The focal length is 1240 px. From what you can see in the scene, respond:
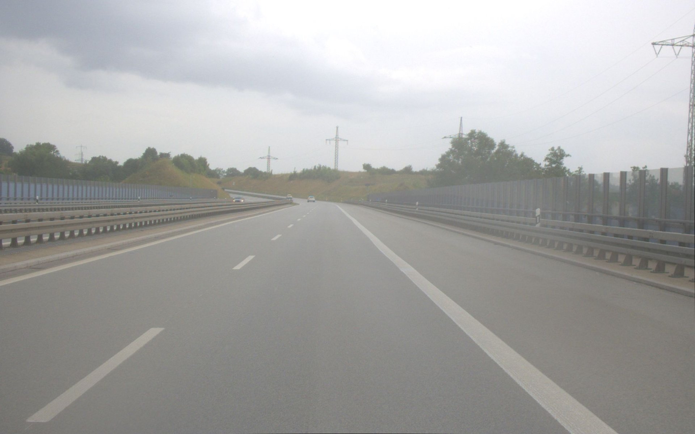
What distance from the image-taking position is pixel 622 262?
91.7 feet

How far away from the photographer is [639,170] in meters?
32.6

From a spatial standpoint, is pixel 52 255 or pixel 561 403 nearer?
pixel 561 403

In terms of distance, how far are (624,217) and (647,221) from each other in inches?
85.7

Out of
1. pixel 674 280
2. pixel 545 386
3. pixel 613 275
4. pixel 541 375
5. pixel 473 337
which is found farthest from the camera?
pixel 613 275

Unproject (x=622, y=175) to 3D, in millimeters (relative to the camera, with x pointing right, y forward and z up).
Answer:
(7746, 34686, 1036)

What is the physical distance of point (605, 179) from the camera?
120 feet

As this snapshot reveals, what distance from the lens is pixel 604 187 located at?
36597 millimetres

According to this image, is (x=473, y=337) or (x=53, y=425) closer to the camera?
(x=53, y=425)

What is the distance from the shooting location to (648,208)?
30.6 meters

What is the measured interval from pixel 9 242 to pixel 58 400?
19.7 meters

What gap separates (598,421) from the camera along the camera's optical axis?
8580 mm

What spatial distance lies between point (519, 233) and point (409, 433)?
36804 millimetres

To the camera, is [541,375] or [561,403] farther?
[541,375]

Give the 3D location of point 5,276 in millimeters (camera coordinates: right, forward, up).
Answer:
(-6242, 22800, -1171)

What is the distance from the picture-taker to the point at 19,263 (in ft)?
82.9

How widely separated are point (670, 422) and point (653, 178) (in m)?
22.8

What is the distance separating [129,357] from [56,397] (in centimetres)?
247

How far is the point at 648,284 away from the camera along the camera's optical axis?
72.4ft

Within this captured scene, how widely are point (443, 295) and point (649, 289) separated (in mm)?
4089

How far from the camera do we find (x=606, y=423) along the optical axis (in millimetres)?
8505

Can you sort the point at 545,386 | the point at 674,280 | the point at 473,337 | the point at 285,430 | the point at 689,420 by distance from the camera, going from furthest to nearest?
the point at 674,280
the point at 473,337
the point at 545,386
the point at 689,420
the point at 285,430

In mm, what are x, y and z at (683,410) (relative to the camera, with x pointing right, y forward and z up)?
(2492, 9128, -1450)
